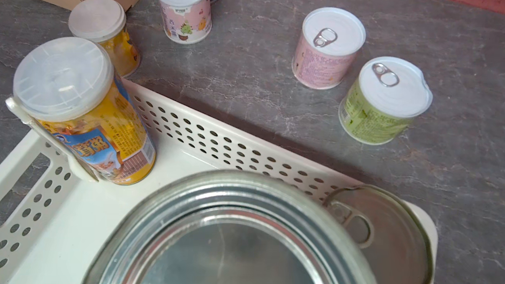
**Judging by the image, how wide do you think the pink tin @ 333,32 is? No need to be exact.**
7cm

**Looking at this photo, what's the depth of the pink tin @ 333,32? No need to be exact.**
32cm

